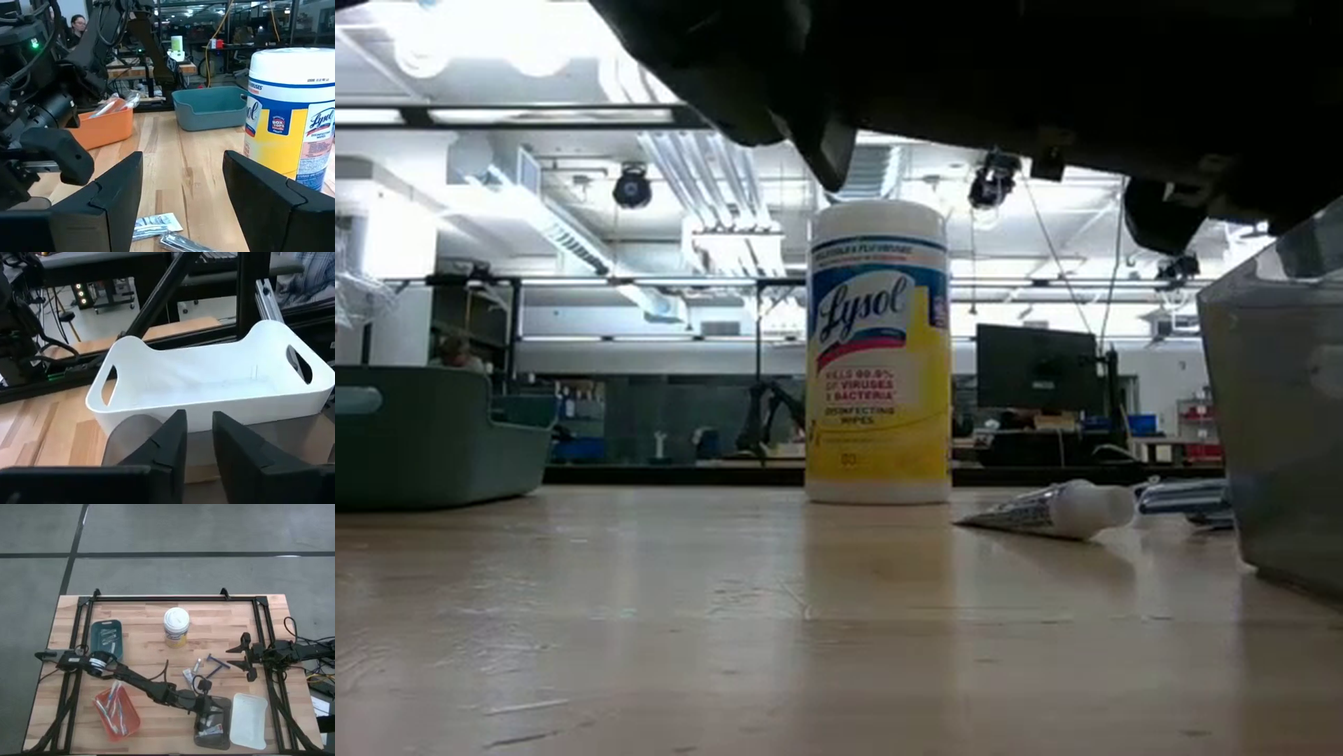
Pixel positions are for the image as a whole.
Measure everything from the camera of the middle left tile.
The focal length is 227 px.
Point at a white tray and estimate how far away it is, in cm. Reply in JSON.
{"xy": [211, 392], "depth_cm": 29.0}
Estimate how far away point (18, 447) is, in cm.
25.5
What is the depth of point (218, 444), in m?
0.092
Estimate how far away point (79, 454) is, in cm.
23.6
